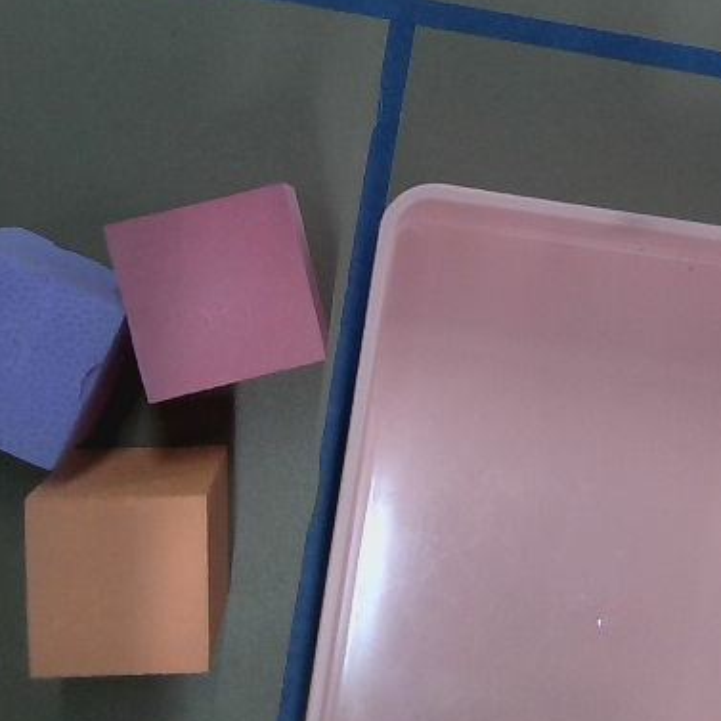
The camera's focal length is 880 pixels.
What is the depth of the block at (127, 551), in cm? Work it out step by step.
True size ≈ 8.1 cm
Edges: (127, 448), (127, 674)
Size in the image = 674 − 448 = 226 px
Distance = focal length × true size / size in the image = 880 × 8.1 / 226 = 31.5 cm
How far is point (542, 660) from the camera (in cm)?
36.7
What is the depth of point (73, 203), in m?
0.340
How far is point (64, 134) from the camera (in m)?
0.337
